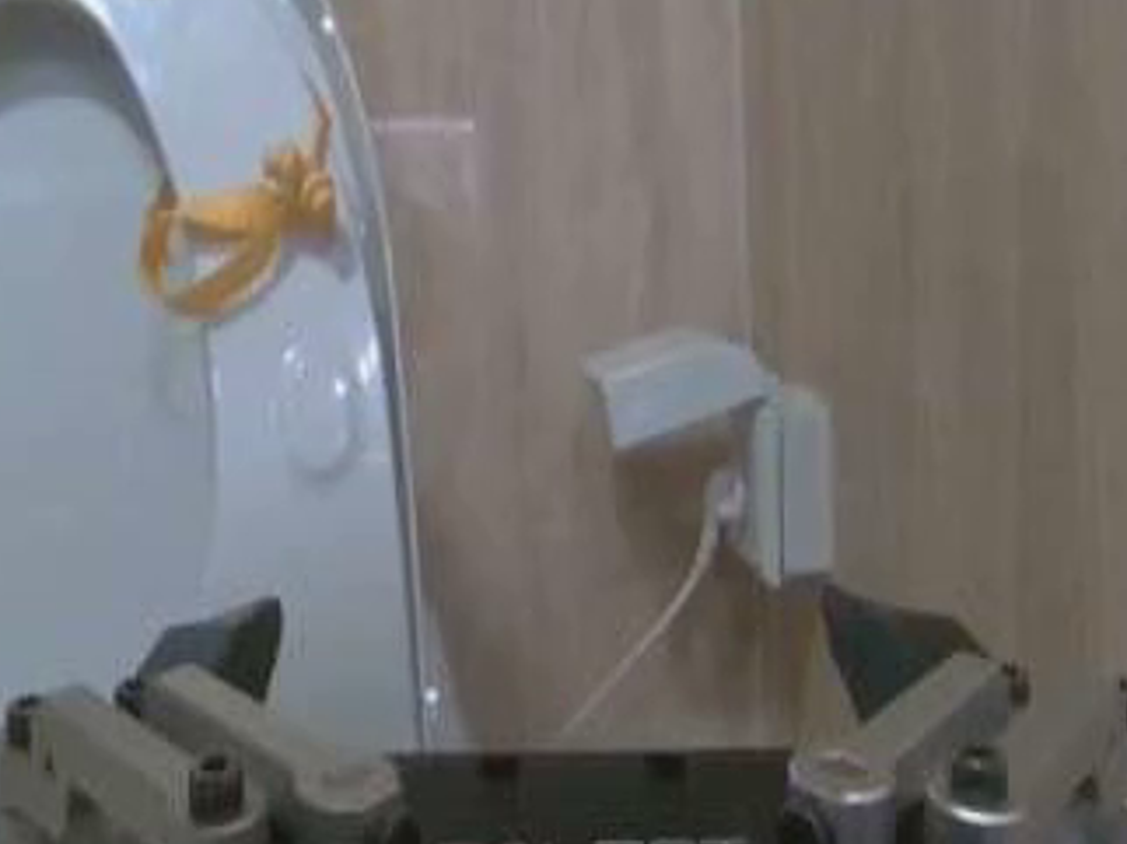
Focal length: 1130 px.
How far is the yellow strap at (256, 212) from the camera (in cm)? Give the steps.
Actual size ≈ 9.6 cm
Edge pixels: (141, 278), (327, 172)
Apparent size = √((327 − 141)² + (278 − 172)²) = 214 px
Depth = focal length × actual size / apparent size = 1130 × 9.6 / 214 = 50.7 cm
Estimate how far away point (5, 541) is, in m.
0.549
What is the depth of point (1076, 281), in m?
0.468
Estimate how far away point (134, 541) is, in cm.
55.8
